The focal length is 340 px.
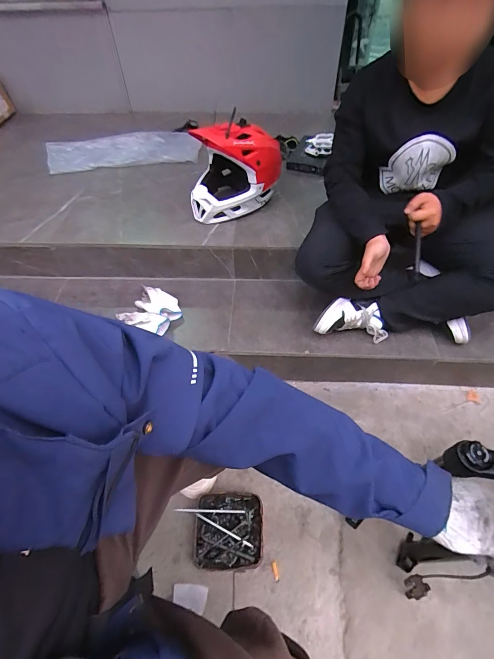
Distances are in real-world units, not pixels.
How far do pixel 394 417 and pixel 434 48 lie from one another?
0.873m

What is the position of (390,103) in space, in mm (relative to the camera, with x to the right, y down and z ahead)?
(304, -477, 720)

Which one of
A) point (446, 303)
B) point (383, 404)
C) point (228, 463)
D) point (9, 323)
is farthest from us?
point (383, 404)

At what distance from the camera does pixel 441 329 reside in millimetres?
949

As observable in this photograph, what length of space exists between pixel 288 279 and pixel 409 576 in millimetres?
828

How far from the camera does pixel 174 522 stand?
82.7 cm

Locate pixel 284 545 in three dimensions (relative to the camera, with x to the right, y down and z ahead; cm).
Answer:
(8.9, 51.9, 81.9)

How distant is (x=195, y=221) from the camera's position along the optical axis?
114.8cm

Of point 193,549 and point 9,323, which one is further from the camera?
point 193,549

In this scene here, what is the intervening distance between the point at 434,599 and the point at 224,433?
30.37 inches

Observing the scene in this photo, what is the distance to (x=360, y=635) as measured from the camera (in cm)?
71.3

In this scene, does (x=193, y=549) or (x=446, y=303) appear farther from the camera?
(x=446, y=303)

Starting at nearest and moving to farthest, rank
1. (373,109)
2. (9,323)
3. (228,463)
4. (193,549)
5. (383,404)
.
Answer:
(9,323) → (228,463) → (373,109) → (193,549) → (383,404)

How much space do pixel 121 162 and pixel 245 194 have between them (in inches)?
25.89

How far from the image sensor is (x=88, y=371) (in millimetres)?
230

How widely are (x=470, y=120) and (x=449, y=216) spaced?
0.202 metres

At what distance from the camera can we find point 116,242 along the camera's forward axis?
109.5cm

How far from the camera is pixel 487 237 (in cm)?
80.4

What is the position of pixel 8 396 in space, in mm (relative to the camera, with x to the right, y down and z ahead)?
(-133, 37, 191)

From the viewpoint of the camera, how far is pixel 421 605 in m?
0.739

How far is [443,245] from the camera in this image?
857 mm

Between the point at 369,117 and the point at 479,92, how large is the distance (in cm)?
22.9

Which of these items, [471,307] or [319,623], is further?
[471,307]
